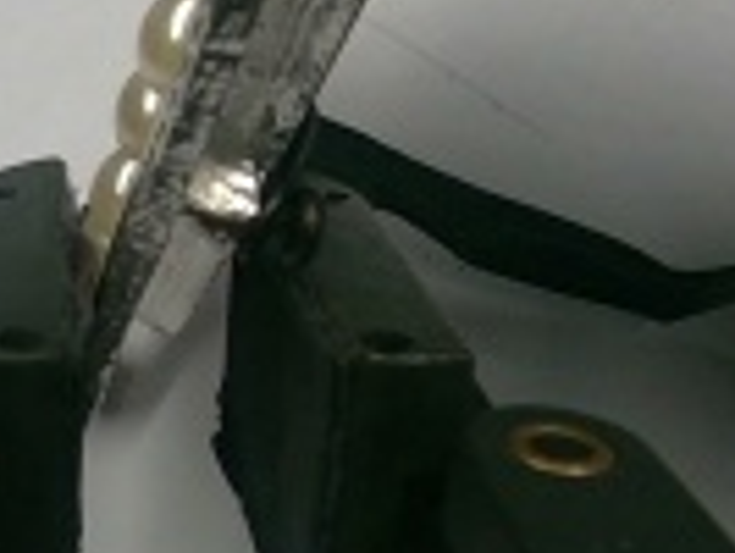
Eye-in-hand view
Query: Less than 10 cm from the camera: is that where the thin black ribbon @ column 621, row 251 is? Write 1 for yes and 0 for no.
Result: 0
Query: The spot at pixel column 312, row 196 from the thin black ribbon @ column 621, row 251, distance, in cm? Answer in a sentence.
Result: Measured point to point, the spot at pixel column 312, row 196 and the thin black ribbon @ column 621, row 251 are 7.2 cm apart.
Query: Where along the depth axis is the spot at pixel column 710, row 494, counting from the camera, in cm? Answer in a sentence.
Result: The distance from the camera to the spot at pixel column 710, row 494 is 15.7 cm.
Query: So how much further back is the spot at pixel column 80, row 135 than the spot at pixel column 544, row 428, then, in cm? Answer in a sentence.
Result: The depth gap between the spot at pixel column 544, row 428 and the farther spot at pixel column 80, row 135 is 11.0 cm.
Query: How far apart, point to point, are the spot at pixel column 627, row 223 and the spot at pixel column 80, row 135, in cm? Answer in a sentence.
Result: The real-world distance between the spot at pixel column 627, row 223 and the spot at pixel column 80, row 135 is approximately 8.5 cm.
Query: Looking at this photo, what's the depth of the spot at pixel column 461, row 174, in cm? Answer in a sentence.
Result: From the lens, the spot at pixel column 461, row 174 is about 18.7 cm away.
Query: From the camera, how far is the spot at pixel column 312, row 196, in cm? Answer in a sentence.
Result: The distance from the camera to the spot at pixel column 312, row 196 comes out to 11.7 cm.
